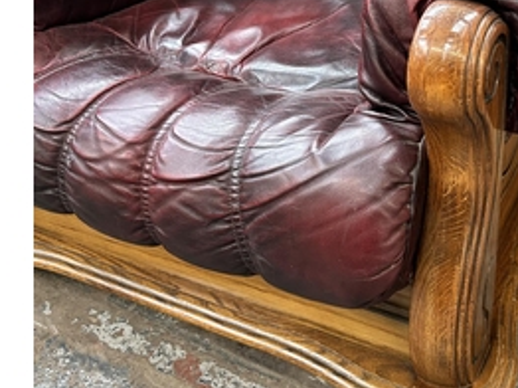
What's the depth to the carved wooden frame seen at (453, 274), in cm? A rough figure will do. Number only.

131

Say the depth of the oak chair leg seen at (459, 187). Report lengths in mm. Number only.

1258

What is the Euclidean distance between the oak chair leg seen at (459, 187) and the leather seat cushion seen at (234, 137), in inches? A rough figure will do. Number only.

11

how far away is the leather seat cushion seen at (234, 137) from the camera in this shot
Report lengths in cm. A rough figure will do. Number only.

132

